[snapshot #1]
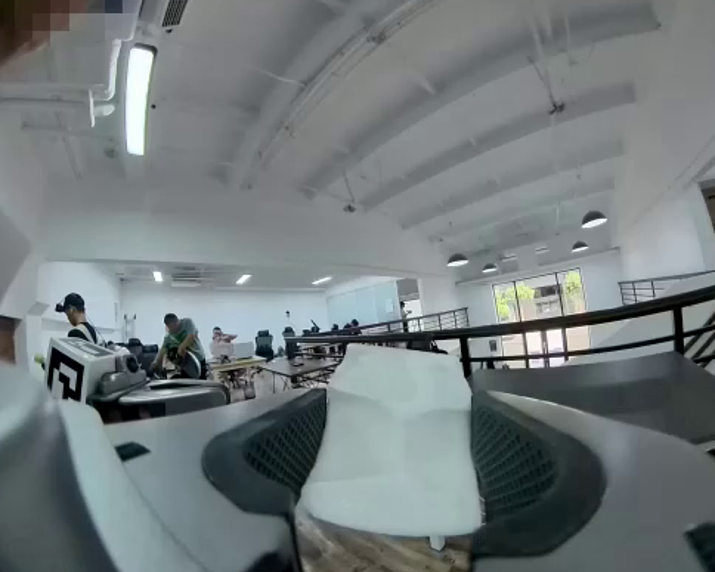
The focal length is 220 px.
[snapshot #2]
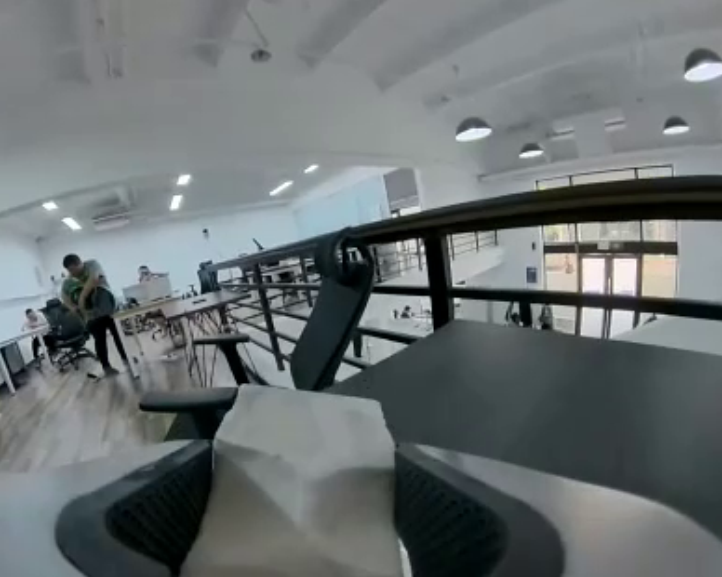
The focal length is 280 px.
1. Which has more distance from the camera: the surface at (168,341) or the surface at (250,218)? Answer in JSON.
{"answer": "surface at (250,218)"}
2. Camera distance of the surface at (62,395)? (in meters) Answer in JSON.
{"answer_m": 2.01}
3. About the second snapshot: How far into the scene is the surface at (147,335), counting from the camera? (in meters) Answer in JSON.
{"answer_m": 4.31}
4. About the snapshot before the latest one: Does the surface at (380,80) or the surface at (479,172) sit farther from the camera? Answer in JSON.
{"answer": "surface at (479,172)"}
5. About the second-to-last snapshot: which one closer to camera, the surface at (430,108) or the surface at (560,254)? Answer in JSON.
{"answer": "surface at (430,108)"}
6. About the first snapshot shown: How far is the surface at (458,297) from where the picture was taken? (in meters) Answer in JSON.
{"answer_m": 7.36}
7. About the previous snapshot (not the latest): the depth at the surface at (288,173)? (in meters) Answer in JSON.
{"answer_m": 3.76}
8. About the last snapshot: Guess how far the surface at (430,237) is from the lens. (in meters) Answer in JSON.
{"answer_m": 0.82}
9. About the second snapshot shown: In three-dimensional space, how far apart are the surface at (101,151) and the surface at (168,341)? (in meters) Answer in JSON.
{"answer_m": 2.93}
